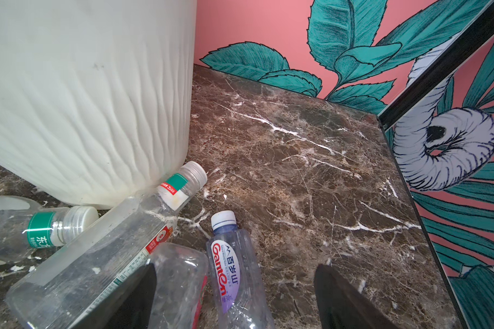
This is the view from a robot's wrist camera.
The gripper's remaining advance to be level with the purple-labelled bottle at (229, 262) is 7 cm.
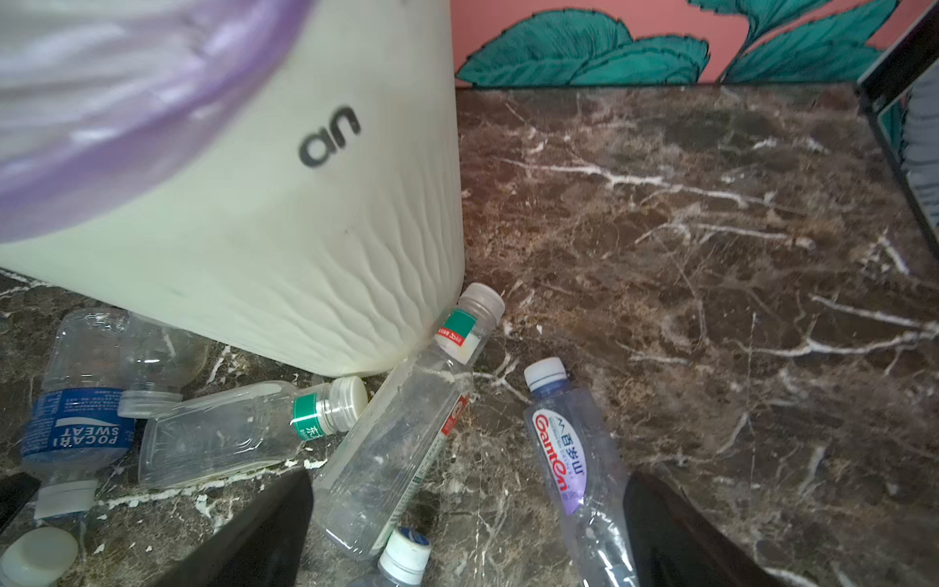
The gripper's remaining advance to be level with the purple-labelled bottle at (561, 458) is 9 cm.
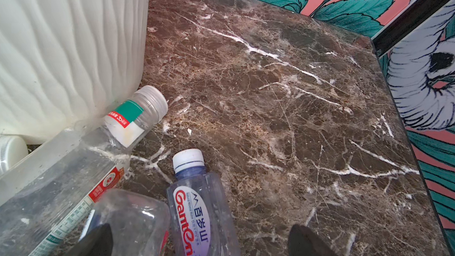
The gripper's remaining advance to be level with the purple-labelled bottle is 5 cm.
